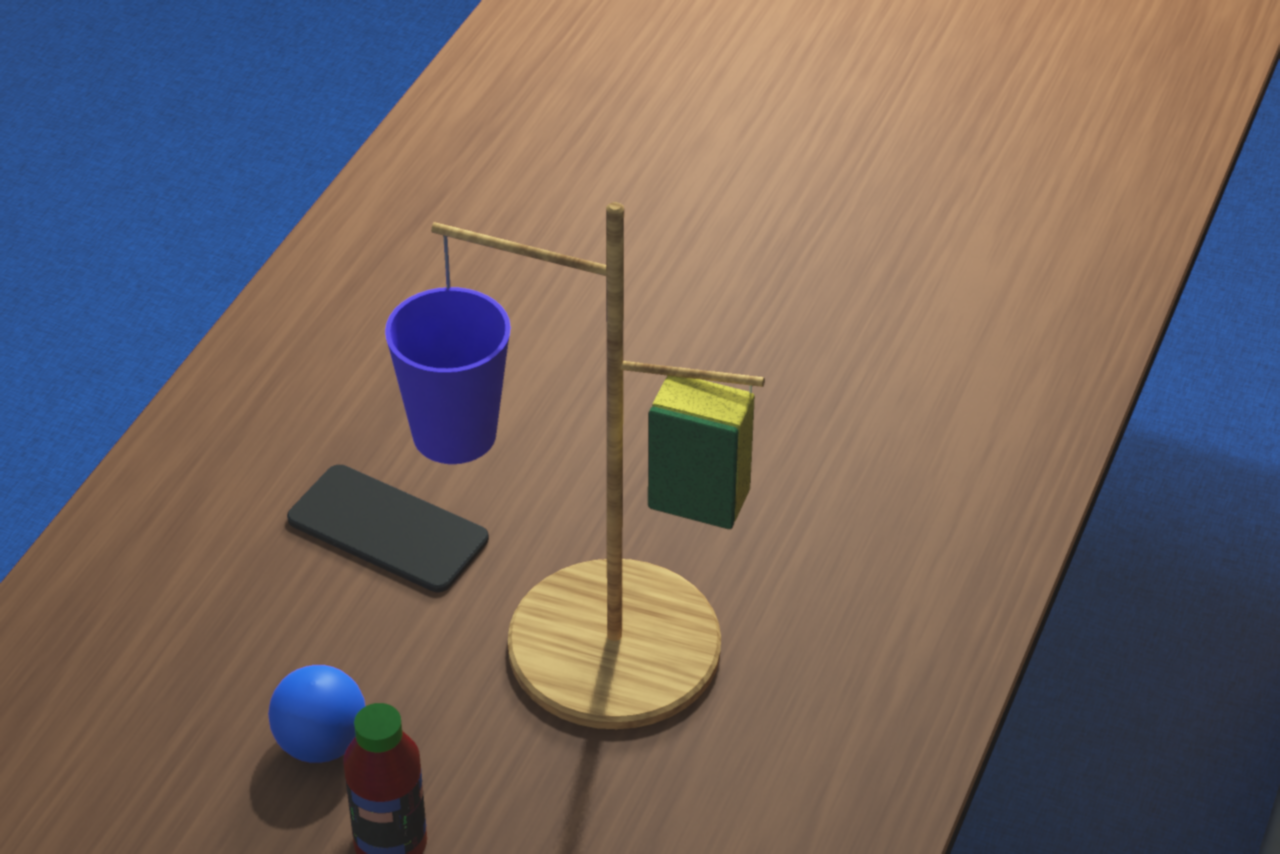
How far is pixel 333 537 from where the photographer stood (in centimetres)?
184.1

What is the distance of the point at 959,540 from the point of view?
185.6 cm

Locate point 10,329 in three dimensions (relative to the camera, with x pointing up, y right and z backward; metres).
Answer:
(0.135, -0.872, -3.400)

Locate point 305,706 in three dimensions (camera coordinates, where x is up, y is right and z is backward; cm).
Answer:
(-18.9, -22.6, -165.8)

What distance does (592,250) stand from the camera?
2.09 m

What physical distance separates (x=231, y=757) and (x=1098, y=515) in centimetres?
170.7

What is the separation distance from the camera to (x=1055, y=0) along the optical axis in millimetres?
2356

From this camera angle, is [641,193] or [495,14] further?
[495,14]

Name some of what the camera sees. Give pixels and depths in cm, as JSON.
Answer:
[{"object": "ball", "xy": [315, 713], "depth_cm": 165.7}, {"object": "cup", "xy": [452, 396], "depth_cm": 154.5}]

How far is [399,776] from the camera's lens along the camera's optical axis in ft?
5.17

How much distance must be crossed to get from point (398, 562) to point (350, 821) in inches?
9.05

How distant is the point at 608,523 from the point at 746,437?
0.518 ft

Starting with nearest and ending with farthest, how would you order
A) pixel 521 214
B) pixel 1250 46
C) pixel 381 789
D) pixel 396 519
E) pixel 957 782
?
pixel 381 789, pixel 957 782, pixel 396 519, pixel 521 214, pixel 1250 46

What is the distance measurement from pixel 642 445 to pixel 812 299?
22.3cm

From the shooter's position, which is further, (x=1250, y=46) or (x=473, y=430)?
(x=1250, y=46)

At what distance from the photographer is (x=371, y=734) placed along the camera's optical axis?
1.56m

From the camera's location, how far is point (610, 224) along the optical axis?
149.0 cm

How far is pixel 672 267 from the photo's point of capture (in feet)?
6.81
